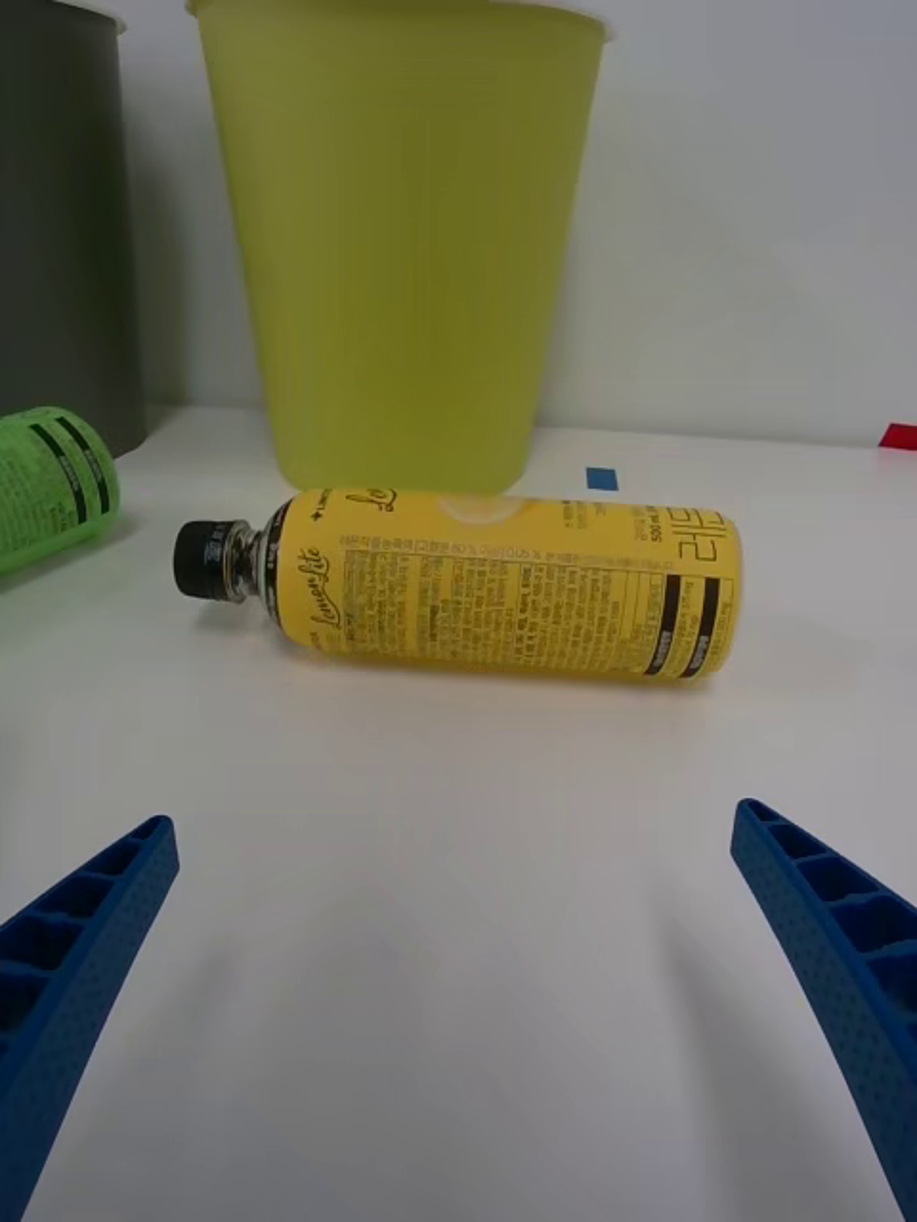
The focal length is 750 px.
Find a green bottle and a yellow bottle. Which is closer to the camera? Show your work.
Green bottle: at (50, 482), depth: about 32.6 cm
Yellow bottle: at (501, 585), depth: about 25.8 cm
Compare the depths: 25.8 < 32.6
Closer to the camera: yellow bottle
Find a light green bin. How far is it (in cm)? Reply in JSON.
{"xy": [407, 241], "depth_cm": 34.4}
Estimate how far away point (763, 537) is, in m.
0.413
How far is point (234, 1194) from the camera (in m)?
0.144
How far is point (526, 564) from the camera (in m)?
0.258
